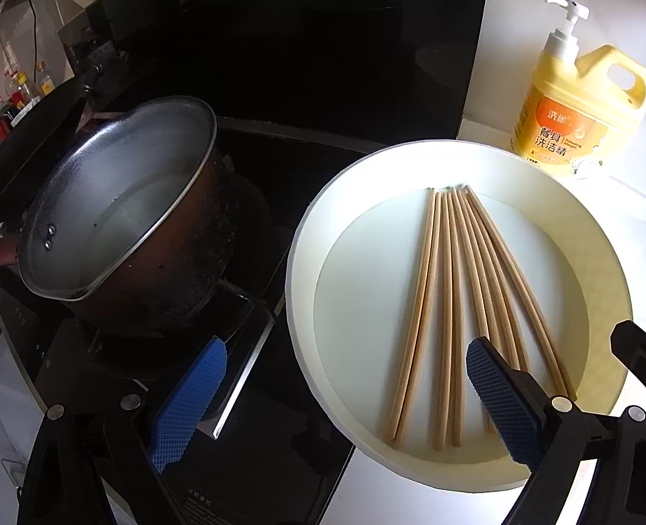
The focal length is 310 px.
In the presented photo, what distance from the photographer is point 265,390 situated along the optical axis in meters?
0.231

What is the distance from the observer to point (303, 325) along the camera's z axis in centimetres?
20.3

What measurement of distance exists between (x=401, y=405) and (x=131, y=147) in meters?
0.326

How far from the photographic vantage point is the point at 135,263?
14.1 cm

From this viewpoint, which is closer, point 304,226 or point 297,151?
point 304,226

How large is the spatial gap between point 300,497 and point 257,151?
0.394 meters

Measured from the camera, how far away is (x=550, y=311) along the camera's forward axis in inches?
8.57

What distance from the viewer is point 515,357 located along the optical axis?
199mm

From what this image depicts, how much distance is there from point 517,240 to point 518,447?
25.1cm

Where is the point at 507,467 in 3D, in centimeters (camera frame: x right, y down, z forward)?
(11.6, 13.5, 13.9)

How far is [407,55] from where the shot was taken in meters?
0.249

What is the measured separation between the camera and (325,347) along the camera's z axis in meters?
0.226

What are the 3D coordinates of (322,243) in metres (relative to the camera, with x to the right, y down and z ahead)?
(0.000, -0.015, 0.253)

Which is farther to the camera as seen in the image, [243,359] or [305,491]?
[243,359]

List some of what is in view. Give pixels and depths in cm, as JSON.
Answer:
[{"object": "steel pot", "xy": [117, 219], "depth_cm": 26.5}, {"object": "round white basin", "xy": [307, 239], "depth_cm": 22.3}]

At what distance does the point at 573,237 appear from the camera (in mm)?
228

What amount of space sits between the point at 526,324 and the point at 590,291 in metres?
0.086

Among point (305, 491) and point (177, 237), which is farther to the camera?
point (305, 491)
